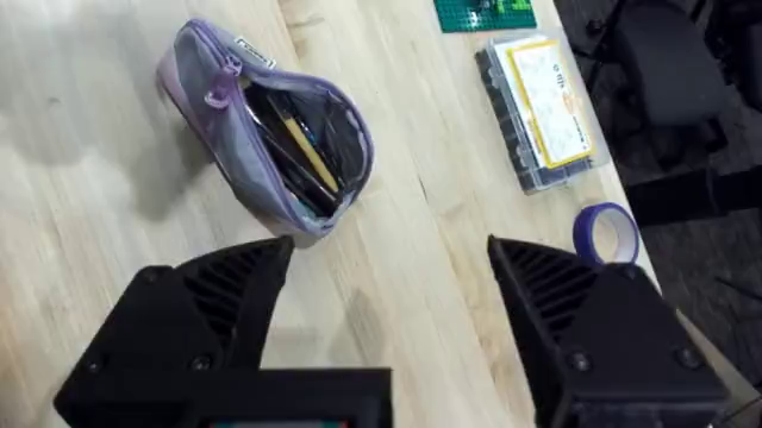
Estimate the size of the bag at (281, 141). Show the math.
Actual span ≈ 21.5 cm
Edges: (159, 80), (365, 183)
Span in the image = √((365 - 159)² + (183 - 80)²) = 230 px
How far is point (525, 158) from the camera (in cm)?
53.9
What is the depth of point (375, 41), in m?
0.51
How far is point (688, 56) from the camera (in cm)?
148.3
